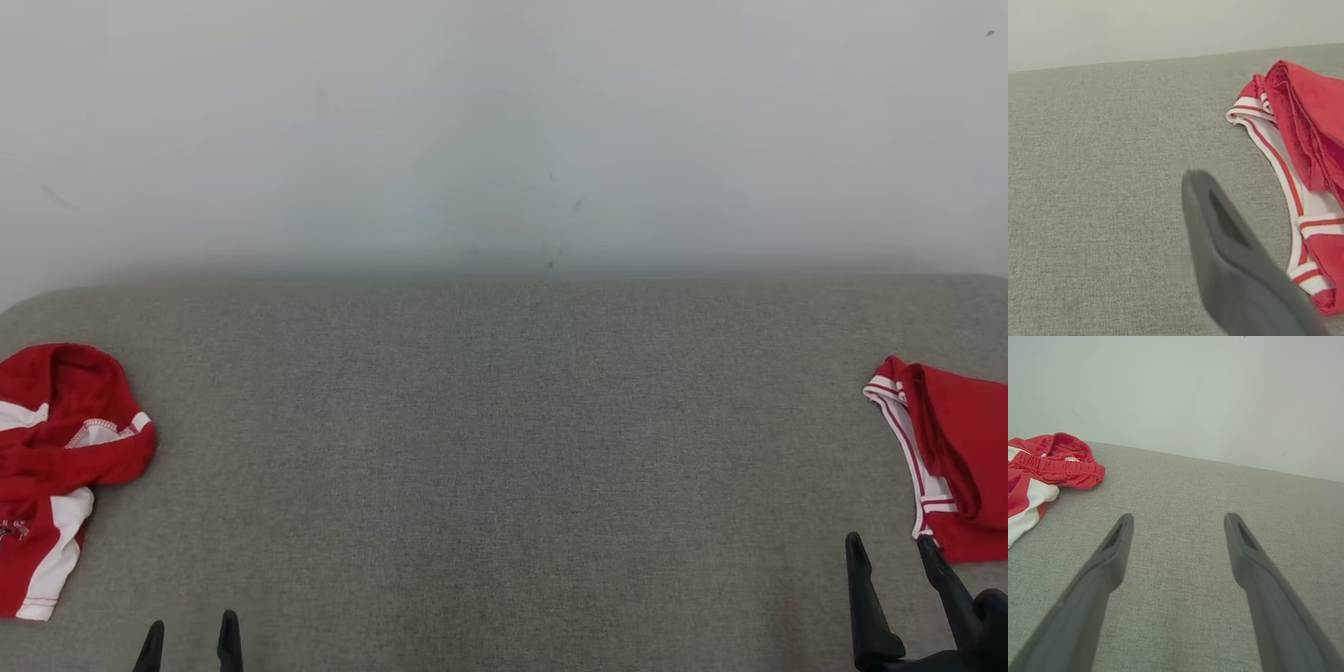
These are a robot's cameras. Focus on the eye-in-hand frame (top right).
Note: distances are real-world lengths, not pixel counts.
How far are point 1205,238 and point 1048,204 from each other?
20.1 centimetres

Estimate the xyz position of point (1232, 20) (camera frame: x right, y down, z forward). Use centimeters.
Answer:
(7.0, -18.8, 61.5)

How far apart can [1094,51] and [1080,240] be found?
1.344 ft

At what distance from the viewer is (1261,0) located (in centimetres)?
60.4

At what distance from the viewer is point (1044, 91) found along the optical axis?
406mm

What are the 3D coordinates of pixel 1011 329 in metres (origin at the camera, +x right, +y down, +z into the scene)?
(-0.078, 0.076, 0.213)

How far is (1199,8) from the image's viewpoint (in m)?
0.598

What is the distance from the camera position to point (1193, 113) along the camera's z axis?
0.368m

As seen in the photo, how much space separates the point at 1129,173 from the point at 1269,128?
108 mm

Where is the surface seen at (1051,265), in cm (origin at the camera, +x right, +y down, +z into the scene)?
(-6.6, 5.1, 24.2)

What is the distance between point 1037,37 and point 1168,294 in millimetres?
461

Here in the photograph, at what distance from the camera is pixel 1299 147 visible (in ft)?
0.963

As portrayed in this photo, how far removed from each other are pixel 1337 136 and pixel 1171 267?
0.372ft

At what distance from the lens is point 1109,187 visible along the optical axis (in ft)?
0.955

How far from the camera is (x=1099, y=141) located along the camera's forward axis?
0.333m

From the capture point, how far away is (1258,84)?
0.351 m

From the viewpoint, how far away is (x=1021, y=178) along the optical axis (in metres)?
0.297

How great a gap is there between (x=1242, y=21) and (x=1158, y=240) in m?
0.435
